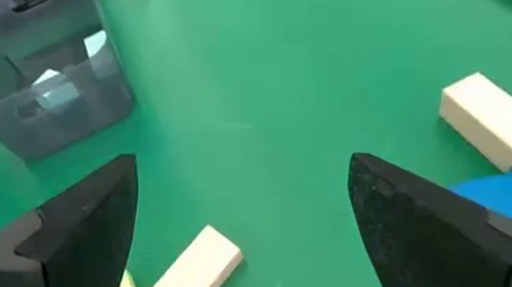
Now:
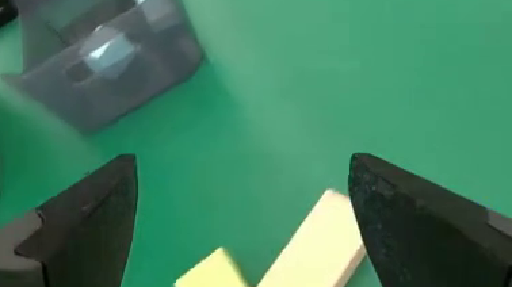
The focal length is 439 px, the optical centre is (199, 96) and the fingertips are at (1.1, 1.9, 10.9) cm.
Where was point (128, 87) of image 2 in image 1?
[71, 123]
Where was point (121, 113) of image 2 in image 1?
[63, 144]
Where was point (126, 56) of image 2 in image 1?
[72, 98]
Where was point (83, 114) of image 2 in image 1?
[30, 143]
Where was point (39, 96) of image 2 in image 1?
out of view
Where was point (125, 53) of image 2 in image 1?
[71, 96]
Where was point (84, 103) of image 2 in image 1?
[32, 134]
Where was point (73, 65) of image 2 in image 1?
[26, 103]
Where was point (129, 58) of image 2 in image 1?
[74, 100]
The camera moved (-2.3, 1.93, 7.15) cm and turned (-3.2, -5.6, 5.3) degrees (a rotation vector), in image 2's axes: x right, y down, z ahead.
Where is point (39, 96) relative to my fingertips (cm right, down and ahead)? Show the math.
In image 1: out of view, so can't triangulate
Estimated depth ≈ 30.2 cm
Right of the camera = (x − centre x) × depth ÷ focal length = (39 − 199) × 30.2 ÷ 439 = -11.0 cm
Down from the camera = (y − centre y) × depth ÷ focal length = (96 − 96) × 30.2 ÷ 439 = 0.0 cm
Offset = (right, down, depth) − fingertips = (-11.0, 0.0, 30.2) − (1.1, 1.9, 10.9) = (-12.1, -1.9, 19.3) cm
Between the fingers? no
